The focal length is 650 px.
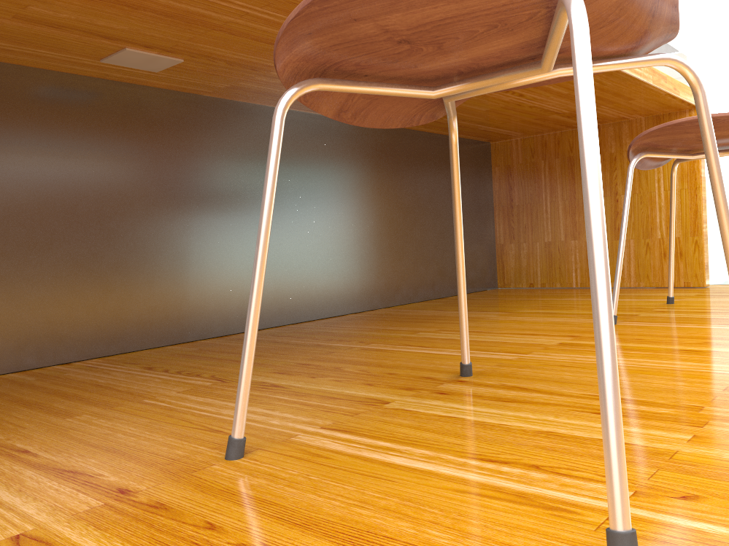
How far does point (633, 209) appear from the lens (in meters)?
2.13

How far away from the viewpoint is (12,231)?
117 cm

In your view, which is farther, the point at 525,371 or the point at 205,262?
the point at 205,262

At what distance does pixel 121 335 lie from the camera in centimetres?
132

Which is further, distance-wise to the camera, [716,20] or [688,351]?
[716,20]

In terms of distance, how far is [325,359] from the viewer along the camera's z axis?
1123 millimetres

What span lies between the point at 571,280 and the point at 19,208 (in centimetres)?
176

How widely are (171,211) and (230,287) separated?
0.76 ft

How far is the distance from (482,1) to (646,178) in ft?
5.99

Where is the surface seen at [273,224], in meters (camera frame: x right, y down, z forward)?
(-0.23, -0.12, 1.63)

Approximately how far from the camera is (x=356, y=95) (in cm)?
69

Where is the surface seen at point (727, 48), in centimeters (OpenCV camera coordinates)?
(114, -71, 203)

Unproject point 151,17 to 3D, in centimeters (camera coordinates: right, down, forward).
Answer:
(-33, -39, 99)

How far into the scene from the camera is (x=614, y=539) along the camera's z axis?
14.5 inches

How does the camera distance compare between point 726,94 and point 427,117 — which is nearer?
point 427,117

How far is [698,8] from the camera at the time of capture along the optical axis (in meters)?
7.57

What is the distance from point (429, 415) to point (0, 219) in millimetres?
880

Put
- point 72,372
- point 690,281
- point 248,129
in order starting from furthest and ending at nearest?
point 690,281 → point 248,129 → point 72,372

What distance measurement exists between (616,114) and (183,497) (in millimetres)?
1908

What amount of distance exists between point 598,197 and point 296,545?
292mm

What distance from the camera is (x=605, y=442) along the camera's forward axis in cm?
38

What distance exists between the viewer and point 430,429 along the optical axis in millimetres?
662

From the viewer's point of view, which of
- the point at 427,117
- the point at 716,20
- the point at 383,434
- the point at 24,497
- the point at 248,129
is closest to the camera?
the point at 24,497
